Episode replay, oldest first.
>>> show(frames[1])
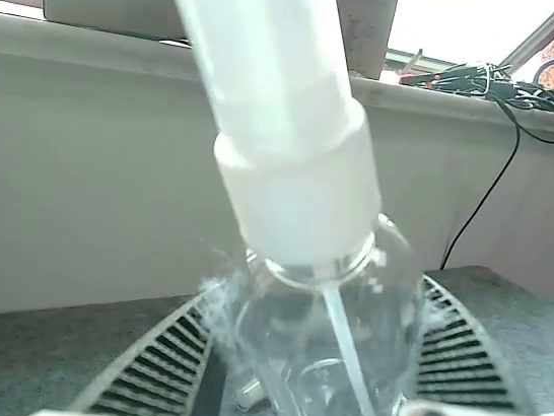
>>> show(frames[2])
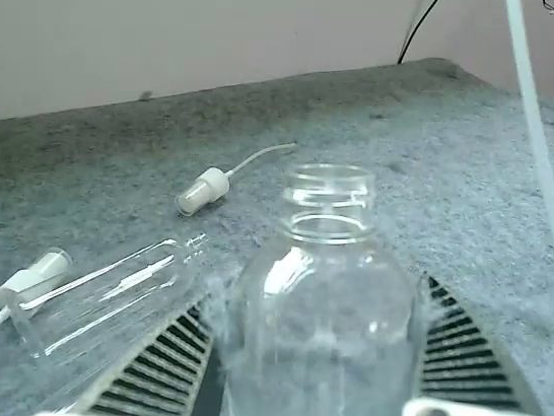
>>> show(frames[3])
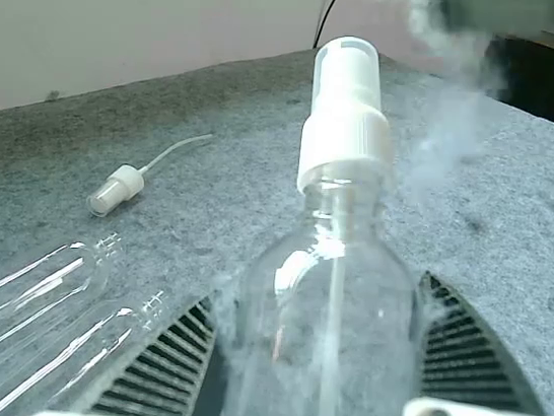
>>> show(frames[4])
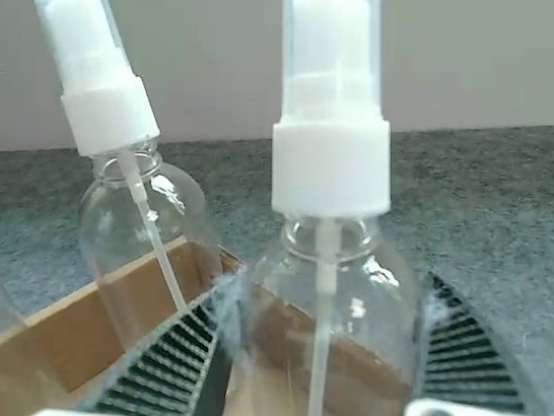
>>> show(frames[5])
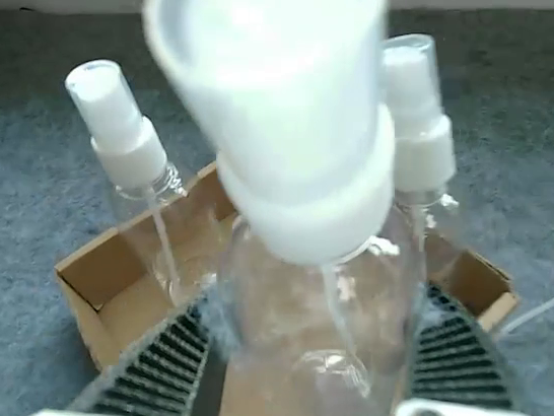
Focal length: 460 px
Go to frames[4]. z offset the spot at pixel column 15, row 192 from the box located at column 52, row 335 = 17.0 cm.
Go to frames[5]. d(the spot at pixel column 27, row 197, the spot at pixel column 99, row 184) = 5.2 cm.
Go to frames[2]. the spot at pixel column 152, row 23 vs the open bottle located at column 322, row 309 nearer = The open bottle located at column 322, row 309.
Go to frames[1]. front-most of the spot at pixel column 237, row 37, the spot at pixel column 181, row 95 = The spot at pixel column 237, row 37.
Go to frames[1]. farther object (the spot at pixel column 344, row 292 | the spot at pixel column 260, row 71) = The spot at pixel column 344, row 292.
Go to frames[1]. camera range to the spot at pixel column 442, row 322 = 10.4 cm.
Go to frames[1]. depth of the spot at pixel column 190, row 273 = 53.2 cm.
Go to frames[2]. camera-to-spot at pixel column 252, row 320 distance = 11.3 cm.
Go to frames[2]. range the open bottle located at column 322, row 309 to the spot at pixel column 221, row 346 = 2.7 cm.
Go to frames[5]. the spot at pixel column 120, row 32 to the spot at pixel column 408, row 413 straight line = 44.5 cm.
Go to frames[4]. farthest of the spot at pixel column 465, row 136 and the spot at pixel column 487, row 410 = The spot at pixel column 465, row 136.
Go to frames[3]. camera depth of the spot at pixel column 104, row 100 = 45.7 cm.
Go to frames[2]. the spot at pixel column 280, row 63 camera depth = 55.6 cm.
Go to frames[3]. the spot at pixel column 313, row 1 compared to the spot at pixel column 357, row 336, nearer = The spot at pixel column 357, row 336.
